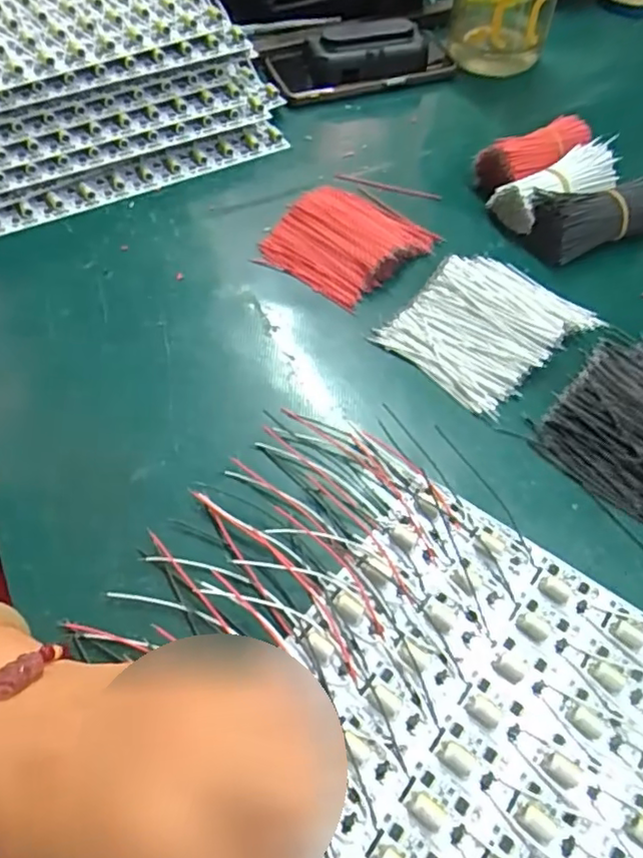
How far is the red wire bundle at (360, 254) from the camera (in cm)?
43.1
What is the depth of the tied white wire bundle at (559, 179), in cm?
45.0
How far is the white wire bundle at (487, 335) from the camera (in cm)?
38.5
